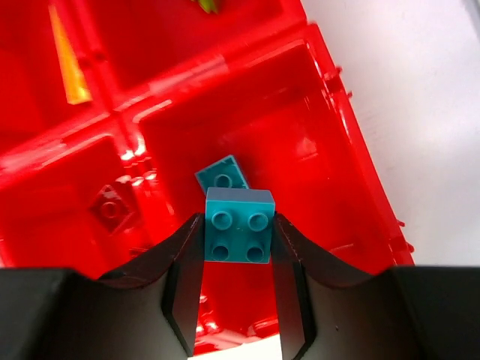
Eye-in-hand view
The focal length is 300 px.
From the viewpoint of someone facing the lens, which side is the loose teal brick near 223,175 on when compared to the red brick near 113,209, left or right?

Left.

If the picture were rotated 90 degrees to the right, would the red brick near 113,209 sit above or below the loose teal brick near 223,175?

Above.

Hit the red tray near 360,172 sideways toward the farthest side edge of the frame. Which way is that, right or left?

Left.

